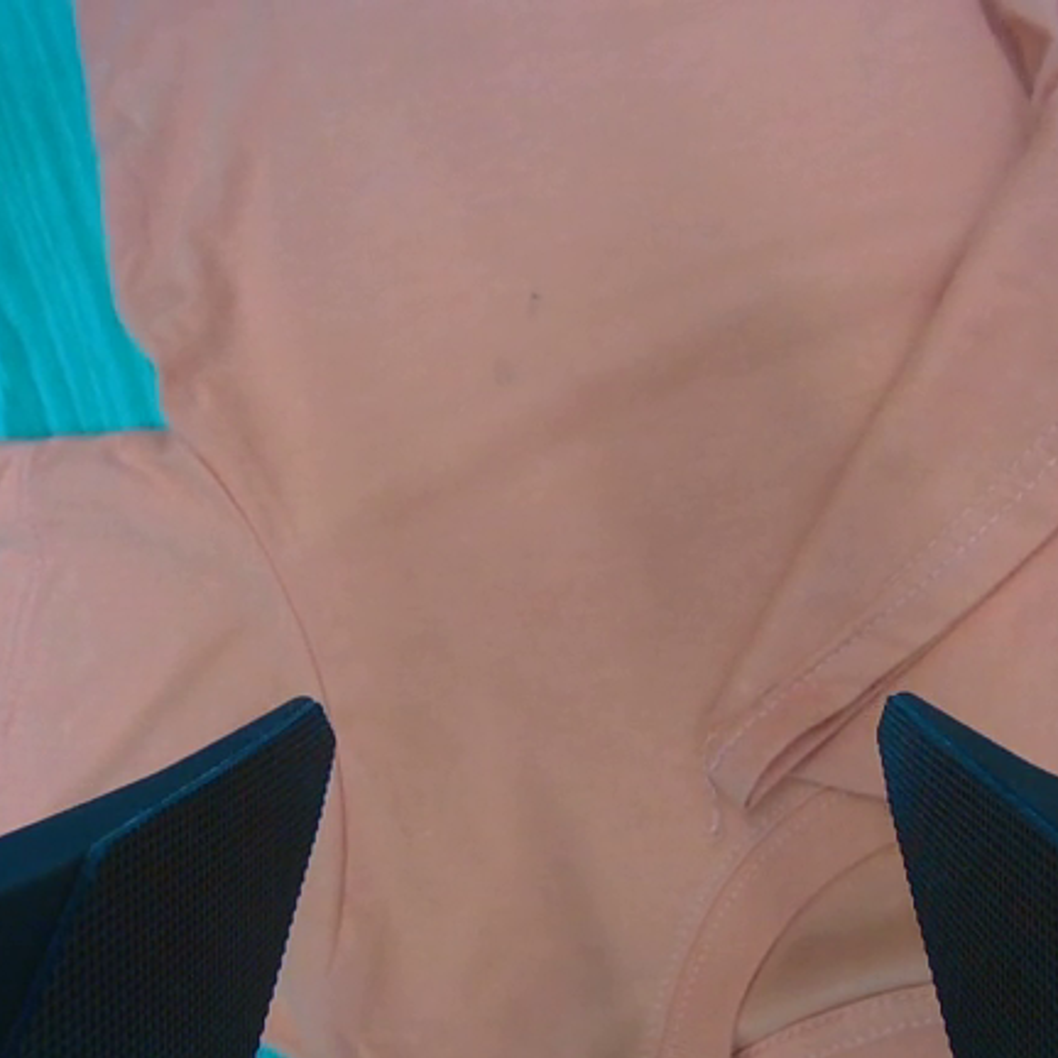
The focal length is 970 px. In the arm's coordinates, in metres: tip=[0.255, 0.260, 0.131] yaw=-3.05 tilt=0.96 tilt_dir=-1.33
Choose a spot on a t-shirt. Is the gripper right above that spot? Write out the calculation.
T-shirt: at (691, 378)
Where the gripper would land: (708, 693)
Offset right in the picture ≈ -0.002 m
Offset up in the picture ≈ 0.085 m
Picture right, in the arm's axes = (cos(yaw), sin(yaw)) = (cos(-3.05), sin(-3.05)) = (-0.996, -0.091)
Picture up, in the arm's axes = (-sin(yaw), cos(yaw)) = (0.091, -0.996)
Move = offset right · picture right + offset up · picture up = -0.002 · (-0.996, -0.091) + 0.085 · (0.091, -0.996) = (0.010, -0.084) m
Goal = tip + move = (0.255, 0.260) + (0.010, -0.084) = (0.265, 0.176) m
Distance to move = √(0.010² + (-0.084)²) = 0.085 m
Lined up (within 0.02 m)? 0.085 ≥ 0.02, so no
